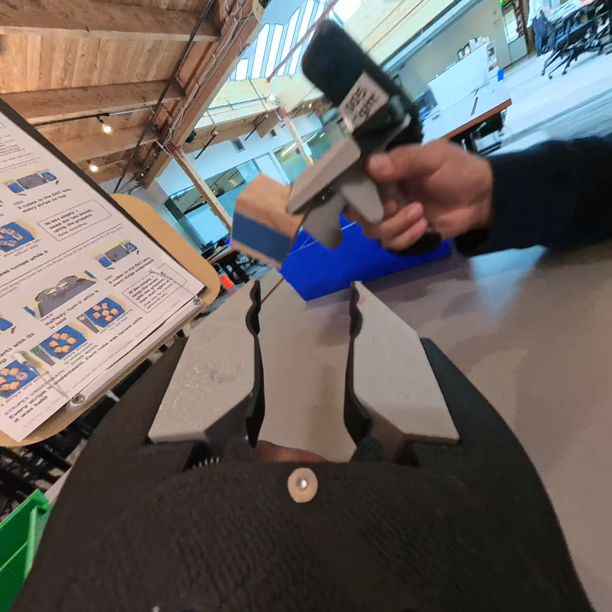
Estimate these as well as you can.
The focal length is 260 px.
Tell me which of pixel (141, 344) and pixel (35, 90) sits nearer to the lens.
pixel (141, 344)

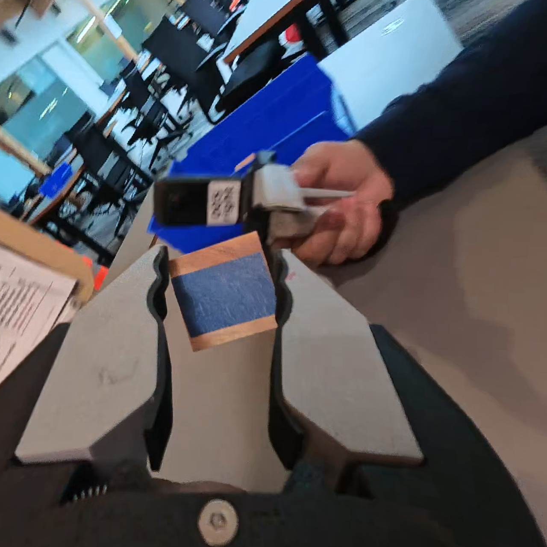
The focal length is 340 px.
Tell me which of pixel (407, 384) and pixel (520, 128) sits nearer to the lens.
pixel (407, 384)

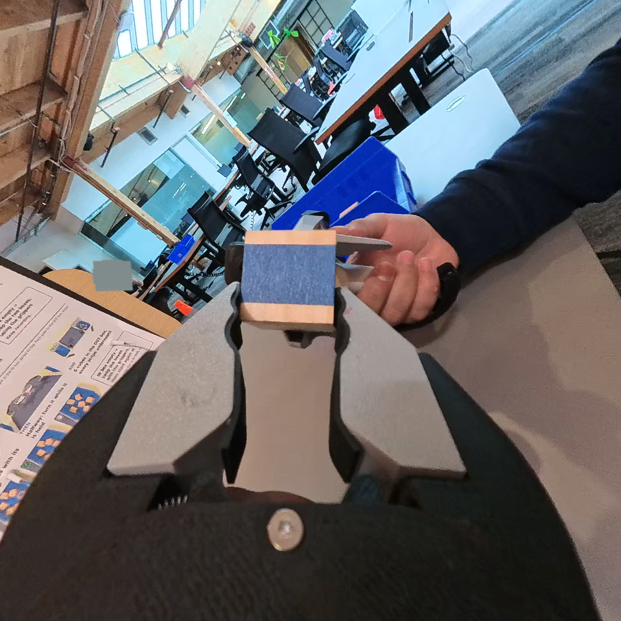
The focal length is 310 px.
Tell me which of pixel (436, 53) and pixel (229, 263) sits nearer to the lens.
pixel (229, 263)

